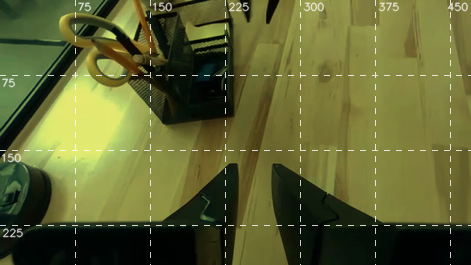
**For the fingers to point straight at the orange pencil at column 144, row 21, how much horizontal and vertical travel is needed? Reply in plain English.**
The horizontal and vertical correction to target the orange pencil at column 144, row 21 is 123 mm left and 86 mm up.

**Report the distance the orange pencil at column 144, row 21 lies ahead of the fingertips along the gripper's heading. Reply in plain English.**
The along-axis distance from the fingertips to the orange pencil at column 144, row 21 works out to 219 mm.

